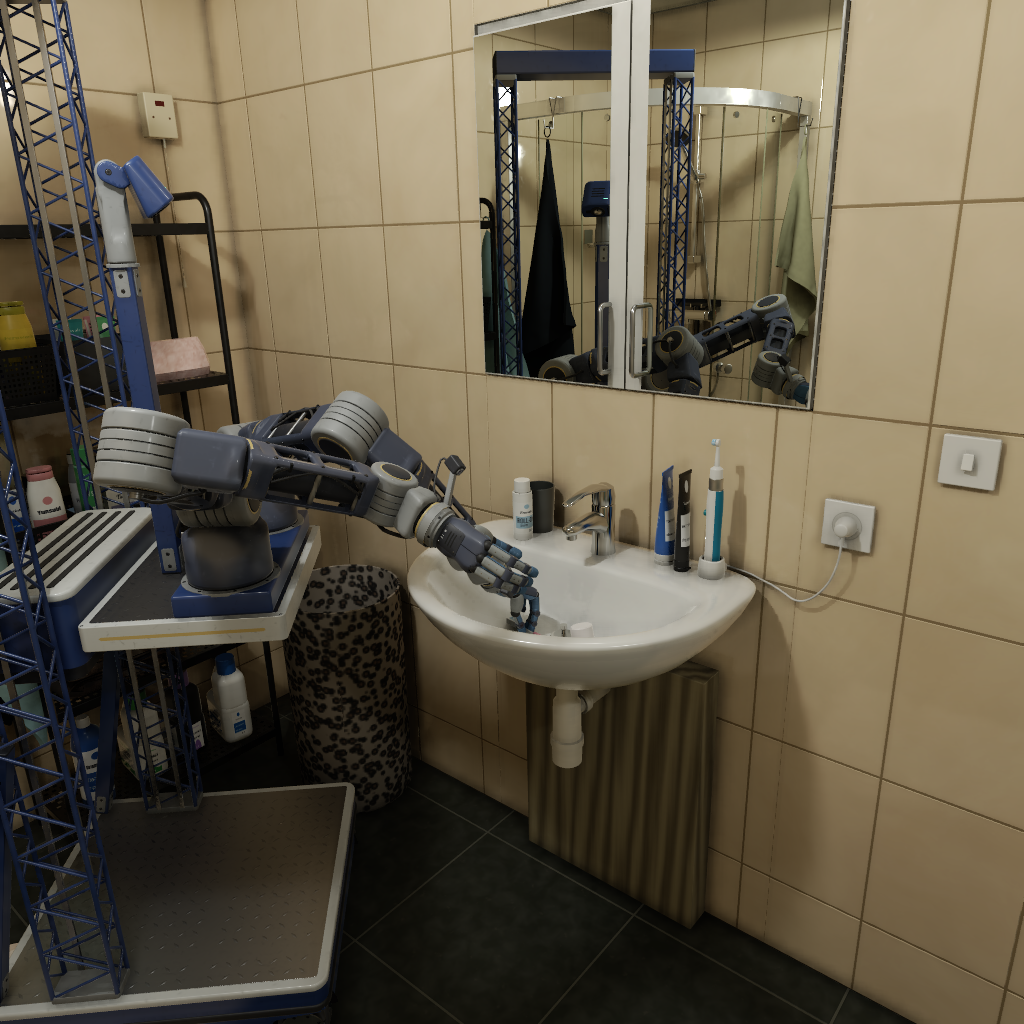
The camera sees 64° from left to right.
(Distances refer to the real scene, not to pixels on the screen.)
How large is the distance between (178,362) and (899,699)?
1770 mm

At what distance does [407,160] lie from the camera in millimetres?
1856

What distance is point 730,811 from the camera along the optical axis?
175.1 cm

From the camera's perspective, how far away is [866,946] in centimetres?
162.3

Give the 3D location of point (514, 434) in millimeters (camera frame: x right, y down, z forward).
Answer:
(6, -176, 1865)

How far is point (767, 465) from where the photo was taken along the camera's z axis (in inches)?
58.74

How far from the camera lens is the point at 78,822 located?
1.36 metres

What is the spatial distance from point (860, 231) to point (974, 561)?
0.55m

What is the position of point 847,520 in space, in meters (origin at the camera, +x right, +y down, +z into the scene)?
(0.571, 0.014, 1.402)

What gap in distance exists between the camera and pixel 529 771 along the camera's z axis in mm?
2033

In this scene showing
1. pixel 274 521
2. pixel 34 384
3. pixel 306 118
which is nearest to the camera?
pixel 274 521

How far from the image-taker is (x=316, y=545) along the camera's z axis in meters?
1.71

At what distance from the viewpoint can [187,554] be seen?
1.35m

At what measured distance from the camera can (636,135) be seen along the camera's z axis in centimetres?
147.9

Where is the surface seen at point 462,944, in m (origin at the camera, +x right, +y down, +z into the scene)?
(-0.108, 0.947, 1.803)

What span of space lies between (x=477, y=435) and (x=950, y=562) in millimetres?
1032

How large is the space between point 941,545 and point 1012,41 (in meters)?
0.72

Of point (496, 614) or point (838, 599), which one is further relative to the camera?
point (496, 614)

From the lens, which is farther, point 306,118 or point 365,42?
point 306,118

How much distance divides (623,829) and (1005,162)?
147.8cm

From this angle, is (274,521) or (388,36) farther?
(388,36)

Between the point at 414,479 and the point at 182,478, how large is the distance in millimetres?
312

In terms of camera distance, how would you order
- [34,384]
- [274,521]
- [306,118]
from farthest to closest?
[306,118] → [34,384] → [274,521]
